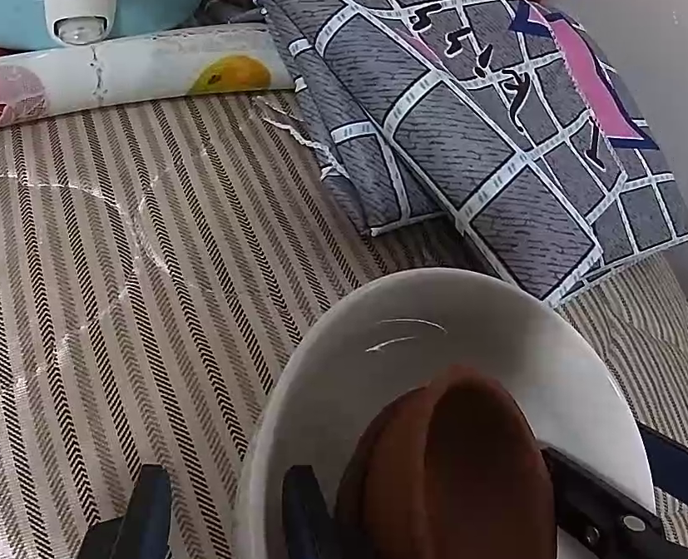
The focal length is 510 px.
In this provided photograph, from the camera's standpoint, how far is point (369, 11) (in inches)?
7.66

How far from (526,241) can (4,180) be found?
19.2cm

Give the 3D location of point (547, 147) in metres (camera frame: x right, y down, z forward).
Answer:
(0.111, -0.071, 0.252)

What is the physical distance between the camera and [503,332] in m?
0.142

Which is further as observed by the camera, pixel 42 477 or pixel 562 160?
pixel 562 160

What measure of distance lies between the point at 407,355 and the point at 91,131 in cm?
15.6

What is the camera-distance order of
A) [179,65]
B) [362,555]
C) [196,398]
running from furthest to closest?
[179,65] > [196,398] > [362,555]

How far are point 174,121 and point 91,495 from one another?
0.158 meters

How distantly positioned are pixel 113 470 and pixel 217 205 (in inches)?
4.17

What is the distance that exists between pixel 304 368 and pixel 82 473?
77mm

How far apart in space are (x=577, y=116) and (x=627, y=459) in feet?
0.682

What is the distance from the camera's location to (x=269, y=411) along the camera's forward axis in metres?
0.090

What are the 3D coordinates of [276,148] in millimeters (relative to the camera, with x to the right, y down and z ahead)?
(-28, -58, 220)

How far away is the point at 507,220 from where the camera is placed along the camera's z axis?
6.78 inches

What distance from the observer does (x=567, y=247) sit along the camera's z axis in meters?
0.170

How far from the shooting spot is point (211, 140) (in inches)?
8.26

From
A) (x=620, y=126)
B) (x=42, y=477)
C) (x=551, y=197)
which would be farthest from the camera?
(x=620, y=126)

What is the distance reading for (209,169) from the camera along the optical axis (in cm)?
19.9

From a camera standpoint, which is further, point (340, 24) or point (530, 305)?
point (340, 24)

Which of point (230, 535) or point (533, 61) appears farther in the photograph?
point (533, 61)

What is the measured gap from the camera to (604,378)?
0.449 ft

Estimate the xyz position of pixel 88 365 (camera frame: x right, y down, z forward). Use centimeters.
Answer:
(-7.6, 2.5, 13.9)

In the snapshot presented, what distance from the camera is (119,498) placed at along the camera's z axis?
0.121 meters
